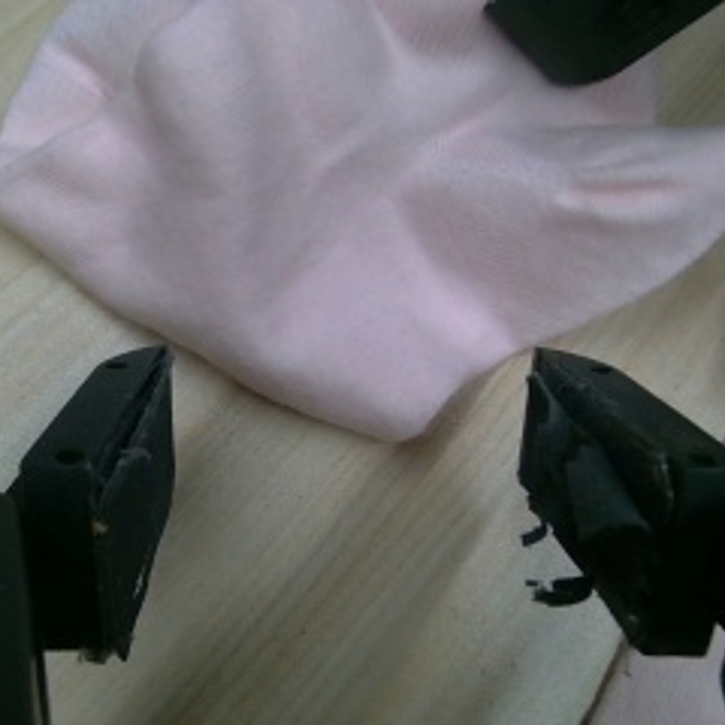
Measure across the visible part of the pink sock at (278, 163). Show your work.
Actual size: about 12.6 cm
Edge pixels: (30, 70), (632, 296)
Size in pixels = sqrt((632 - 30)^2 + (296 - 70)^2) = 643 px
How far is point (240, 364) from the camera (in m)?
0.117
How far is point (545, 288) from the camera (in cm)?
12.0
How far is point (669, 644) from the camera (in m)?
0.068
